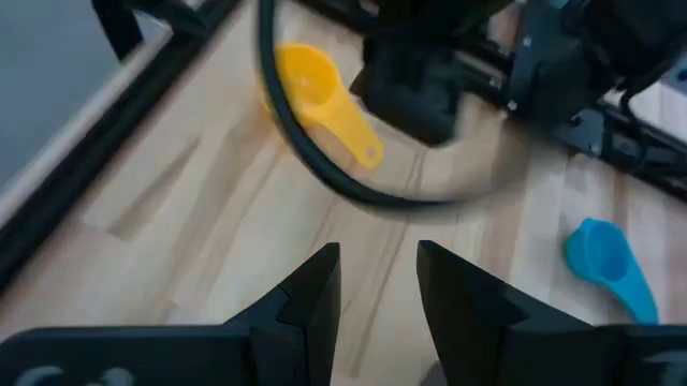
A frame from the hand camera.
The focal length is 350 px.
farther of the spot at <476, 273> and the spot at <290, 270>: the spot at <290, 270>
camera depth of the spot at <462, 34>: 0.193 m
lens-to-spot at <425, 194> distance: 0.339 m
the spot at <214, 33> depth (from camera): 0.346 m
measured depth of the spot at <69, 199>: 0.253 m
depth to the spot at <177, 197>: 0.279 m
